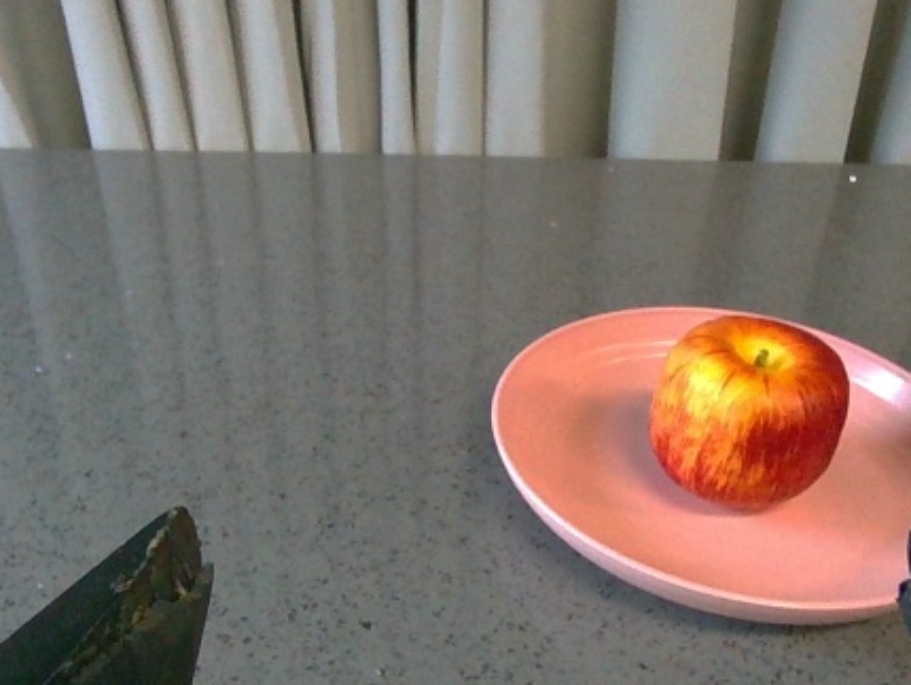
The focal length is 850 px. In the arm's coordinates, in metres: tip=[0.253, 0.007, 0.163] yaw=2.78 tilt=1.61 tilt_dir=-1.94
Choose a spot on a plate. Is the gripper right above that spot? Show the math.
Plate: pixel (590, 457)
Where the gripper would land: below the image
Gap right in the image ~ 0.050 m
Gap up in the image ~ 0.212 m
Image right, in the arm's axes = (cos(yaw), sin(yaw)) = (cos(2.78), sin(2.78)) = (-0.935, 0.354)
Image up, in the arm's axes = (-sin(yaw), cos(yaw)) = (-0.354, -0.935)
Move = gap right * image right + gap up * image up = 0.050 * (-0.935, 0.354) + 0.212 * (-0.354, -0.935) = (-0.122, -0.181) m
New position = tip + move = (0.253, 0.007) + (-0.122, -0.181) = (0.131, -0.174) m
Length of the move = sqrt((-0.122)**2 + (-0.181)**2) = 0.218 m
Lined up (within 0.02 m)? 0.218 >= 0.02, so no
